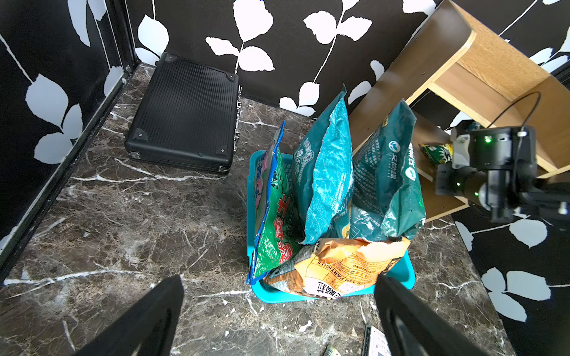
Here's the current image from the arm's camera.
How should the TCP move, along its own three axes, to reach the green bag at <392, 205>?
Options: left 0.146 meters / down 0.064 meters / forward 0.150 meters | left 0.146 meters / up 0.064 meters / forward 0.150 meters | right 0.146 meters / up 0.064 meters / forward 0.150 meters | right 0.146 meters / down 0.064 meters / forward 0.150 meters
right 0.146 meters / down 0.064 meters / forward 0.150 meters
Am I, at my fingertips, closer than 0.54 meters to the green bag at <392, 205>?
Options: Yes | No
Yes
